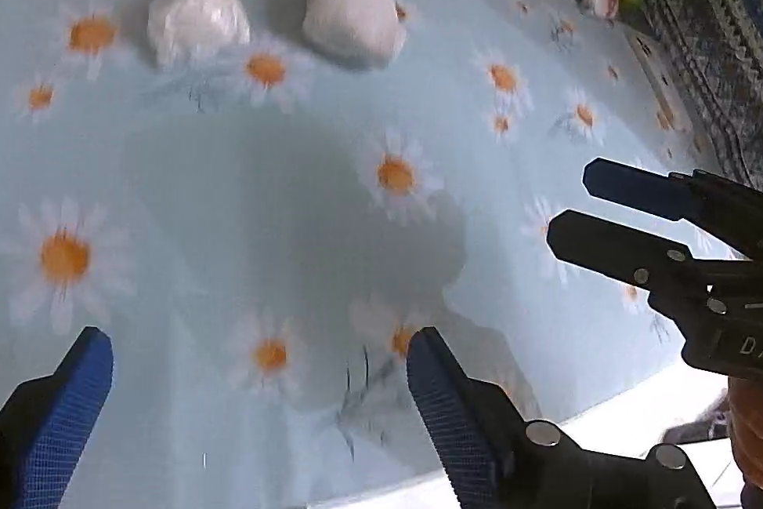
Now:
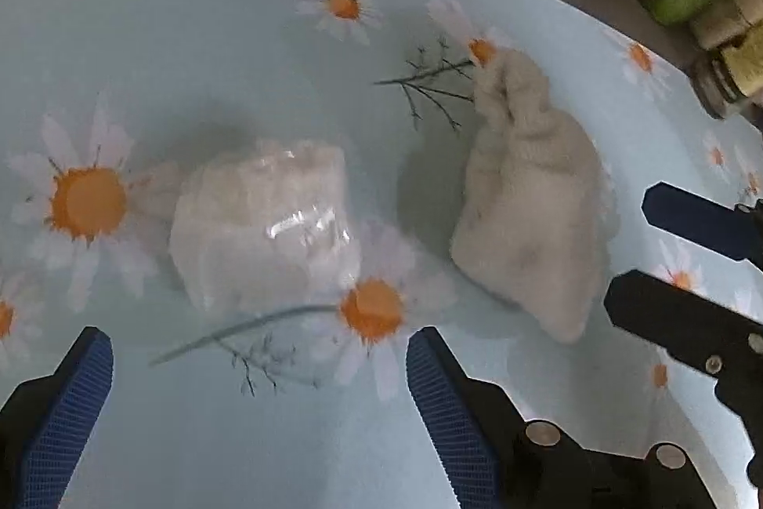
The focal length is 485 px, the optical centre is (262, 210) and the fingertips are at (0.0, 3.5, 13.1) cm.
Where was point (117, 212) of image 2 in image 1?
[111, 35]
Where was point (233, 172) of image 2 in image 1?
out of view
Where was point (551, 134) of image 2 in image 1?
out of view
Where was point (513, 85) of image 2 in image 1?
out of view
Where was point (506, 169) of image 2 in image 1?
out of view
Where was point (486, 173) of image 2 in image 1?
out of view
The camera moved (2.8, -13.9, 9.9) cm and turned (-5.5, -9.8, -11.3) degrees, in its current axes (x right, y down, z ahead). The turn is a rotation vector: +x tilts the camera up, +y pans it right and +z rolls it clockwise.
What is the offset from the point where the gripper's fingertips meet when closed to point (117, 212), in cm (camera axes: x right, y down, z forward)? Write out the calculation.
Match in image 1: (111, 35)
Lens distortion: too large to triangulate
Estimated depth: about 16.1 cm
Right of the camera: about -5.0 cm
Down from the camera: about 0.1 cm
Offset = (right, down, depth) - fingertips = (-5.0, 0.1, 16.1) - (0.0, 3.5, 13.1) = (-5.0, -3.4, 3.0) cm
Would the fingertips close on that exact spot? no
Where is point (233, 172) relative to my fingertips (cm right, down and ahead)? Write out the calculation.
Match in image 1: out of view, so can't triangulate
Estimated depth: about 13.4 cm
Right of the camera = (x - centre x) * depth / focal length = (233 - 262) * 13.4 / 485 = -0.8 cm
Down from the camera = (y - centre y) * depth / focal length = (172 - 210) * 13.4 / 485 = -1.0 cm
Offset = (right, down, depth) - fingertips = (-0.8, -1.0, 13.4) - (0.0, 3.5, 13.1) = (-0.8, -4.5, 0.3) cm
Would the fingertips close on that exact spot? no
